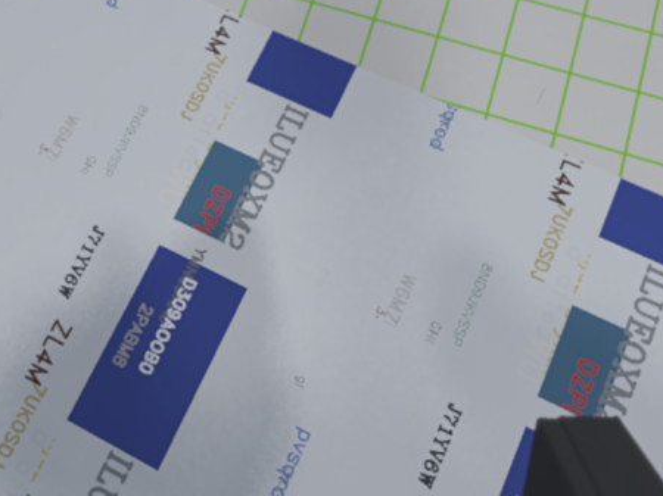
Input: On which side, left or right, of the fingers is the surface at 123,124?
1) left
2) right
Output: 1
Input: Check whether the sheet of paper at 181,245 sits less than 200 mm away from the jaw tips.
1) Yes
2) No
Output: 1
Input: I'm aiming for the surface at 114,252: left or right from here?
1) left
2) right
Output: 1
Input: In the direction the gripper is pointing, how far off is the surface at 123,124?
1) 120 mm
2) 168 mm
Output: 1
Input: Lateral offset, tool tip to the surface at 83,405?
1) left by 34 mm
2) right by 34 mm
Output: 1
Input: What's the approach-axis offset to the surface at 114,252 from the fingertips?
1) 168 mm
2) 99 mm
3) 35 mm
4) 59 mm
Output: 2
